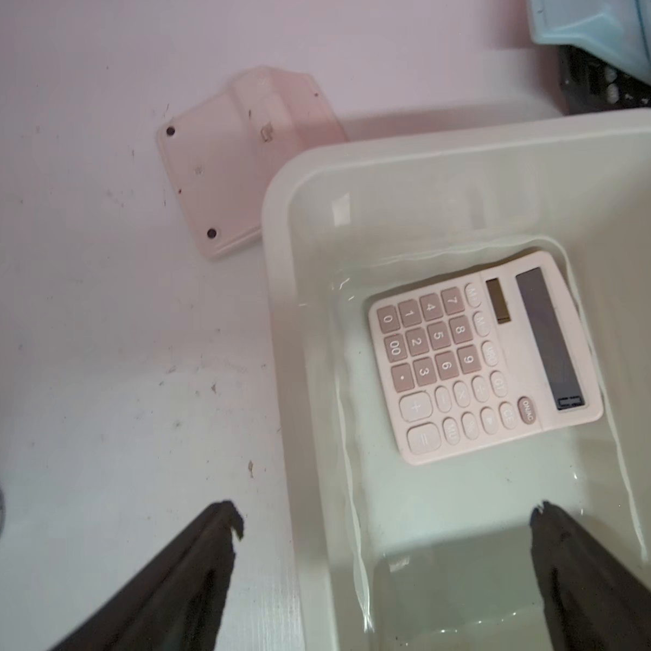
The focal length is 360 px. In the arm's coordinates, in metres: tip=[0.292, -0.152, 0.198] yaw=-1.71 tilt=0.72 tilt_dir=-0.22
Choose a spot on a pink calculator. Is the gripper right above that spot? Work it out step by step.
Pink calculator: at (483, 356)
Spot straight below the gripper: (363, 455)
Error right in the image ≈ 0.086 m
Error up in the image ≈ 0.066 m
Image right, in the arm's axes = (cos(yaw), sin(yaw)) = (cos(-1.71), sin(-1.71)) = (-0.139, -0.990)
Image up, in the arm's axes = (-sin(yaw), cos(yaw)) = (0.990, -0.139)
Move = error right × image right + error up × image up = 0.086 × (-0.139, -0.990) + 0.066 × (0.990, -0.139) = (0.053, -0.094) m
New position = tip + move = (0.292, -0.152) + (0.053, -0.094) = (0.345, -0.246) m
Length of the move = √(0.053² + (-0.094)²) = 0.108 m
Lined up (within 0.02 m)? 0.108 ≥ 0.02, so no
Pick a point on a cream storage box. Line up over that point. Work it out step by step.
Cream storage box: at (477, 134)
Spot straight below the gripper: (363, 455)
Error right in the image ≈ 0.048 m
Error up in the image ≈ 0.146 m
Image right, in the arm's axes = (cos(yaw), sin(yaw)) = (cos(-1.71), sin(-1.71)) = (-0.139, -0.990)
Image up, in the arm's axes = (-sin(yaw), cos(yaw)) = (0.990, -0.139)
Move = error right × image right + error up × image up = 0.048 × (-0.139, -0.990) + 0.146 × (0.990, -0.139) = (0.138, -0.068) m
New position = tip + move = (0.292, -0.152) + (0.138, -0.068) = (0.430, -0.220) m
Length of the move = √(0.138² + (-0.068)²) = 0.154 m
Lined up to begin with (within 0.02 m)? 0.154 ≥ 0.02, so no
